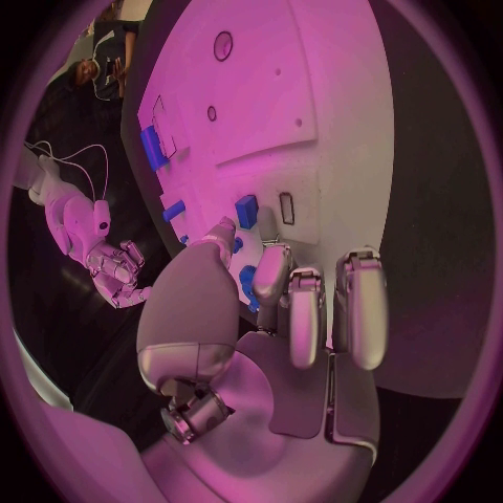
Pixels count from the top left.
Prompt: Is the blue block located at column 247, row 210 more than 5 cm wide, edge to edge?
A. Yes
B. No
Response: B

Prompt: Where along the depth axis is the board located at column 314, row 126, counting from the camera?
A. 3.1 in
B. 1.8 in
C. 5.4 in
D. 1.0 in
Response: A

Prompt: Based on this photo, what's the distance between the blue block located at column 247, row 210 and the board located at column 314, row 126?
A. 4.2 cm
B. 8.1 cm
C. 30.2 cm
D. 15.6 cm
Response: B

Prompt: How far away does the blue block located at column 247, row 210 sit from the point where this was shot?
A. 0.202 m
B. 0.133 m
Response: B

